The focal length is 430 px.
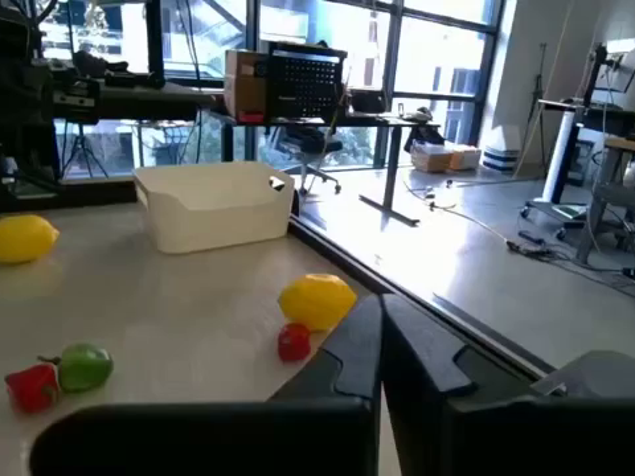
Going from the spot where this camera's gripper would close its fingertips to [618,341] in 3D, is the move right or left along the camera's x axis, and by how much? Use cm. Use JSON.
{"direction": "right", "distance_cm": 141.8}

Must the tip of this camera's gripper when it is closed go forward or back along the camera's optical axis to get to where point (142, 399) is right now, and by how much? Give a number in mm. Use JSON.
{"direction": "forward", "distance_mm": 210}

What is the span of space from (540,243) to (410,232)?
3.176ft

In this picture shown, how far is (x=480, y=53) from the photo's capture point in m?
5.17

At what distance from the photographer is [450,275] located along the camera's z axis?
99.22 inches

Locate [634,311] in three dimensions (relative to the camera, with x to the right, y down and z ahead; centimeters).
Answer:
(173.7, 40.3, 222.8)

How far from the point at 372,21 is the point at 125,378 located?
459.1 centimetres

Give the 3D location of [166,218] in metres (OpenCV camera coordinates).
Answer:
(-0.181, -0.023, 0.530)

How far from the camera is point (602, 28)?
178.86 inches

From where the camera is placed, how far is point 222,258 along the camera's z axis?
548 mm

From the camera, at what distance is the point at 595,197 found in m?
2.81

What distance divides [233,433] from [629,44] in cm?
375.8

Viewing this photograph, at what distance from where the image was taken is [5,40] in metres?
0.48

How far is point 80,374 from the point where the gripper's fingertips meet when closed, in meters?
0.29

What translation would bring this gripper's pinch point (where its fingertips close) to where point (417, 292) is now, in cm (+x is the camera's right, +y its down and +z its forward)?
(9.1, 4.1, 35.2)

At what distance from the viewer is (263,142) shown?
12.423 ft

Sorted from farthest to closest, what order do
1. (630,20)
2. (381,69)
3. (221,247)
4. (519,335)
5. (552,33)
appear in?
(552,33), (381,69), (630,20), (519,335), (221,247)

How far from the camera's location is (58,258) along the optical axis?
20.44 inches

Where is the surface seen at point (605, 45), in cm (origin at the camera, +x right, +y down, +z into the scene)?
(206.2, -138.1, 292.6)

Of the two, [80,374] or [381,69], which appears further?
[381,69]

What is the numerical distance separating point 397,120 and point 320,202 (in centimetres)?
103.3

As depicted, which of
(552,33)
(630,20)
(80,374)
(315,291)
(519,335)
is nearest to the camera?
(80,374)

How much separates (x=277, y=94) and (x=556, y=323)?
190.4 cm

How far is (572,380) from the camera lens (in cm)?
24.0

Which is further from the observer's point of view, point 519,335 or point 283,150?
point 283,150

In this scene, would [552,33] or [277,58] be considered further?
[552,33]

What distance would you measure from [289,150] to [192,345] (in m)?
3.44
